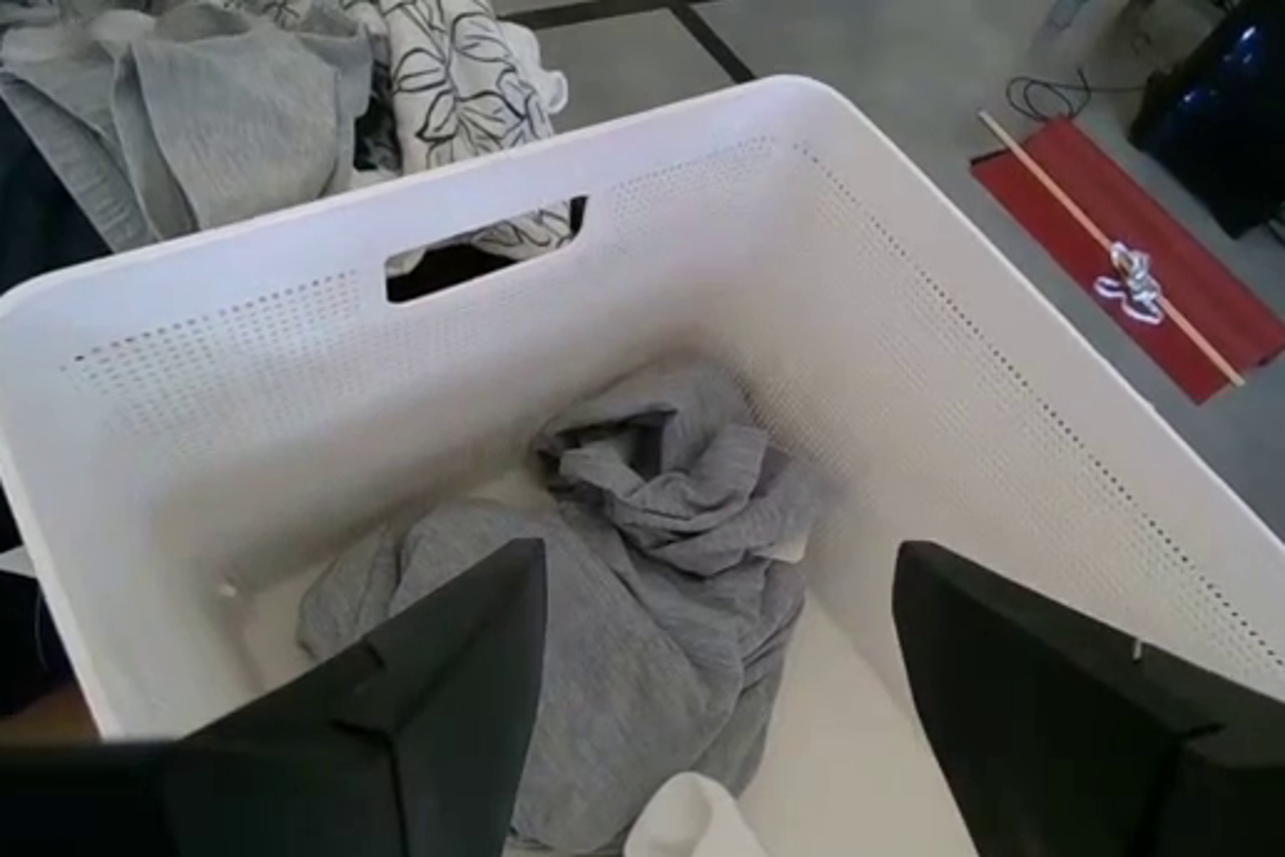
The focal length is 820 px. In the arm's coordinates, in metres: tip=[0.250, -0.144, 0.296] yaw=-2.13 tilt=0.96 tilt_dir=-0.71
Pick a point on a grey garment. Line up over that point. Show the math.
Grey garment: at (601, 599)
Spot straight below the gripper: (536, 846)
Error right in the picture ≈ 0.017 m
Error up in the picture ≈ 0.095 m
Picture right, in the arm's axes = (cos(yaw), sin(yaw)) = (cos(-2.13), sin(-2.13)) = (-0.531, -0.848)
Picture up, in the arm's axes = (-sin(yaw), cos(yaw)) = (0.848, -0.531)
Move = error right · picture right + error up · picture up = 0.017 · (-0.531, -0.848) + 0.095 · (0.848, -0.531) = (0.072, -0.065) m
Target = tip + move = (0.250, -0.144) + (0.072, -0.065) = (0.322, -0.209) m
Distance to move = √(0.072² + (-0.065)²) = 0.097 m
Lined up to begin with (within 0.02 m)? 0.097 ≥ 0.02, so no
